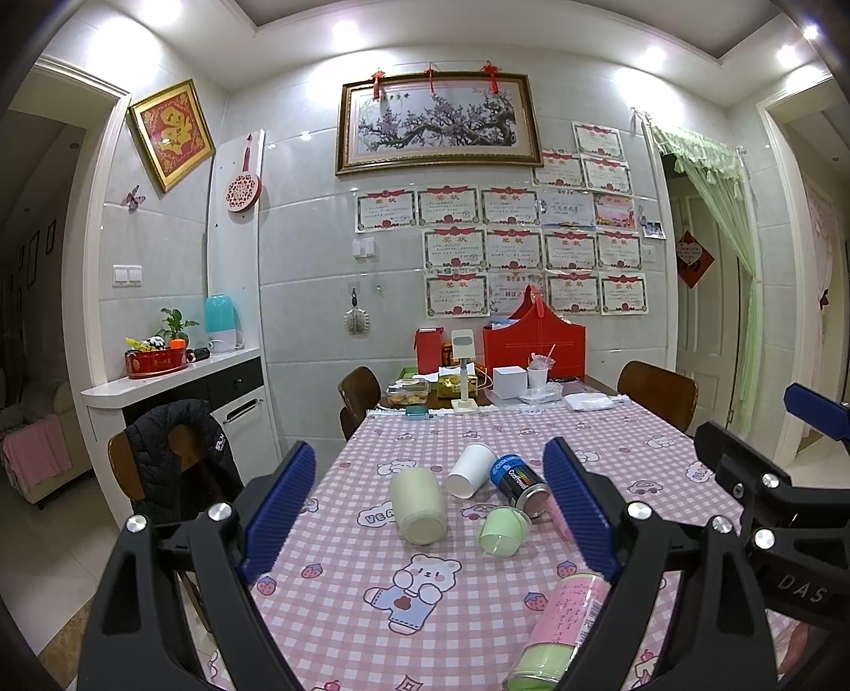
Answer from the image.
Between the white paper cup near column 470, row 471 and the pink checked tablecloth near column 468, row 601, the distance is 24 centimeters.
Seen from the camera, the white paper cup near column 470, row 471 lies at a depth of 52 centimeters.
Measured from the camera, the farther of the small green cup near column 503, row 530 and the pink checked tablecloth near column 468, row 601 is the small green cup.
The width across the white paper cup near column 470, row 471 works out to 6 centimeters.
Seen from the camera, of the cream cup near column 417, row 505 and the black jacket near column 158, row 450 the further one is the black jacket.
